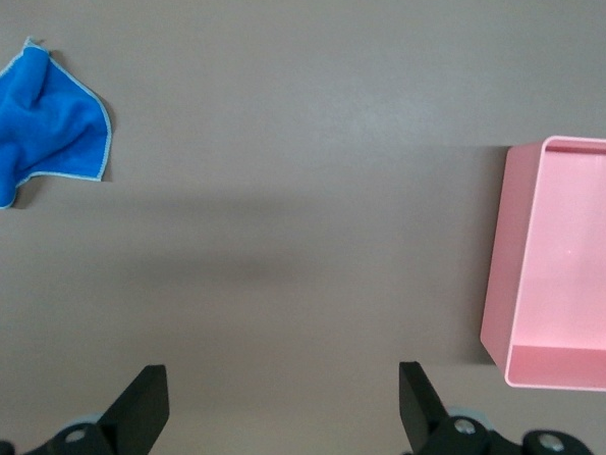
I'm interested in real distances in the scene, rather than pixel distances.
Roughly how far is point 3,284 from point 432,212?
65.0 centimetres

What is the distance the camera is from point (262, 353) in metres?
0.614

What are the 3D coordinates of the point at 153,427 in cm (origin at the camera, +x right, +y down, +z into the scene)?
(-5.2, 7.0, 13.8)

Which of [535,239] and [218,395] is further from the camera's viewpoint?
[218,395]

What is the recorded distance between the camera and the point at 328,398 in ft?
2.056

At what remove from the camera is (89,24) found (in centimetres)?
52.6

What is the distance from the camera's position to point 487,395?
2.035 feet

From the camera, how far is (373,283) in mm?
589

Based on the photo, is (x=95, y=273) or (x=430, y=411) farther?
(x=95, y=273)

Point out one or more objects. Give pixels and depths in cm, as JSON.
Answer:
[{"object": "pink bin", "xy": [511, 285], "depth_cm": 50.7}, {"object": "cloth", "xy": [38, 121], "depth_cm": 50.4}]

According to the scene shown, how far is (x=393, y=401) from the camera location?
24.64 inches

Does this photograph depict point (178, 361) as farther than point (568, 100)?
Yes

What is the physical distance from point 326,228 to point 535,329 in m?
0.359

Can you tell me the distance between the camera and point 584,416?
624 mm

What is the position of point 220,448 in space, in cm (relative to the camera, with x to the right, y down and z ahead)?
(-13.5, 36.2, 64.7)

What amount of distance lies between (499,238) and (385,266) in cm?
16.6

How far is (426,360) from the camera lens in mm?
611
